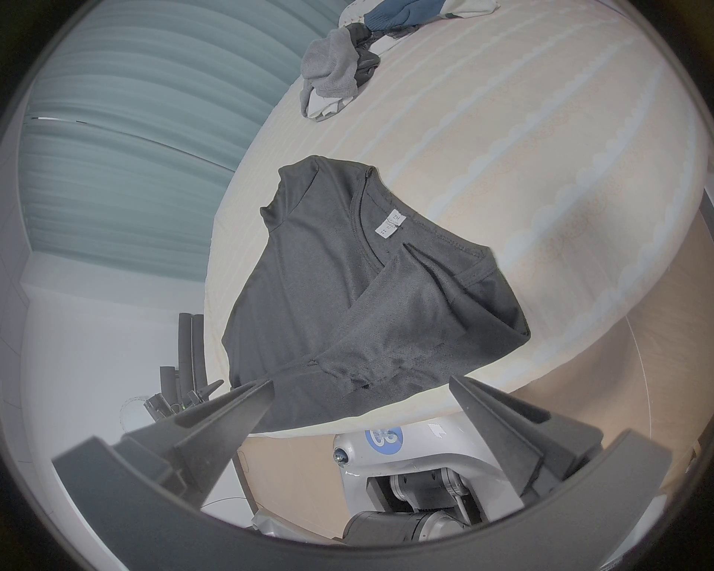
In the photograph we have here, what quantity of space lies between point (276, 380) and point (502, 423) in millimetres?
330

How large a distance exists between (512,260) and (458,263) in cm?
4.3

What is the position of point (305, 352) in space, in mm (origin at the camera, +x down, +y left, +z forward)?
(90, 71, 252)

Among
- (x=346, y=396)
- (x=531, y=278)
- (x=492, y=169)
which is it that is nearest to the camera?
(x=531, y=278)

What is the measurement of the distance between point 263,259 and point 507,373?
1.424 feet

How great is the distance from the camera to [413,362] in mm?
152

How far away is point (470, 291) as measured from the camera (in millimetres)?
133

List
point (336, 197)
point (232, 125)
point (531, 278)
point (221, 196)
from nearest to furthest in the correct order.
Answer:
point (531, 278) < point (336, 197) < point (232, 125) < point (221, 196)

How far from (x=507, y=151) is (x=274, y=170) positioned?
553mm

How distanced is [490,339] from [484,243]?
0.246 ft

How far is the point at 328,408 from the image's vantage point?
0.693 feet

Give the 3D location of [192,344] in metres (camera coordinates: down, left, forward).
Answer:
(0.639, 1.829, 1.687)

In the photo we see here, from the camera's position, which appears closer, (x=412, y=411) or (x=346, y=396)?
(x=412, y=411)

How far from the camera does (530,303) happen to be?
110 mm

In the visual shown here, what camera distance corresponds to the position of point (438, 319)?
0.471 ft

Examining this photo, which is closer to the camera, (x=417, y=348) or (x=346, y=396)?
(x=417, y=348)

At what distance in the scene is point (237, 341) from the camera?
45.2cm

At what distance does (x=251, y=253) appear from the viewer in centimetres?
47.0

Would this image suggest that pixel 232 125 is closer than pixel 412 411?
No

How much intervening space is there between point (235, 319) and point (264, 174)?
45.6 cm

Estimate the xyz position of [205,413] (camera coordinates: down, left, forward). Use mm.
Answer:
(45, 53, 49)

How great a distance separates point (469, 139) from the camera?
14.8 cm

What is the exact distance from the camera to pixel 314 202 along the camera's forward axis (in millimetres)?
293
